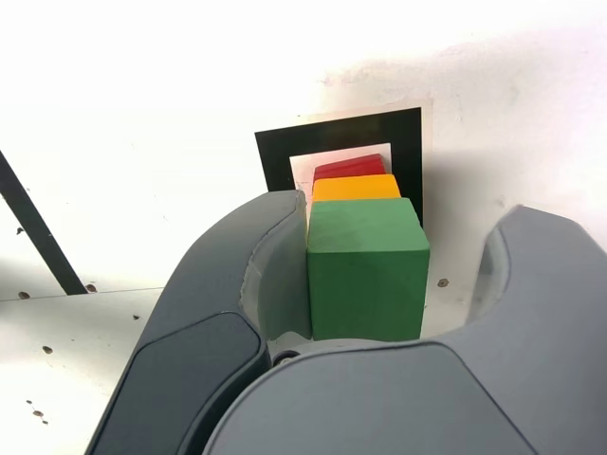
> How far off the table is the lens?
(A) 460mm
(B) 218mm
B
